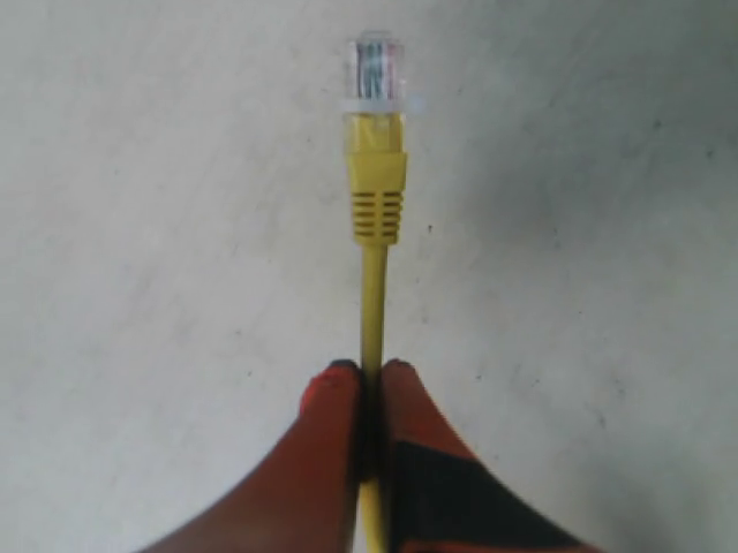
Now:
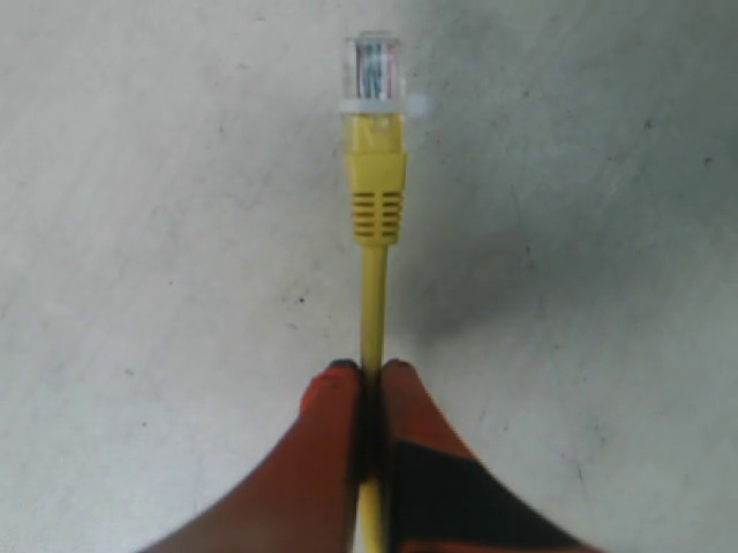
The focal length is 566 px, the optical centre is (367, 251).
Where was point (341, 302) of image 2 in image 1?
[398, 275]
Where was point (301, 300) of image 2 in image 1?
hidden
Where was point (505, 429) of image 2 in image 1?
[536, 381]
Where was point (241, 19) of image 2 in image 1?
[318, 51]
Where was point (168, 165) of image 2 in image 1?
[262, 168]
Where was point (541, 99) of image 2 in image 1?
[563, 106]
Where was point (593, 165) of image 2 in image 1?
[609, 160]
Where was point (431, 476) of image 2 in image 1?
on the gripper
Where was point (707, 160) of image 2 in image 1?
[710, 154]
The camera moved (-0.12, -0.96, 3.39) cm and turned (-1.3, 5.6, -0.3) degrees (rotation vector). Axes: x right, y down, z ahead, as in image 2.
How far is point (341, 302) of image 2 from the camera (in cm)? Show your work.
Match in image 1: (398, 275)
Lens distortion: small
Corrected for the turn = (398, 275) rotated by (1.3, -5.6, 0.3) degrees = (343, 262)
Disparity in y = 262 - 302 = -40 px
Pixels from centre = 262 - 251 = 11 px
Depth = (focal length × move down - pixels from centre × move ahead) / disparity = (566 × (-0.96) - 11 × 3.39) / (-40) = (-543.36 - 37.29) / (-40) = -580.65 / (-40) = 14.5 cm
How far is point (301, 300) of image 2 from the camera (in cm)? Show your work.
Match in image 1: hidden, so can't triangulate
Depth by eye ≈ 14.6 cm
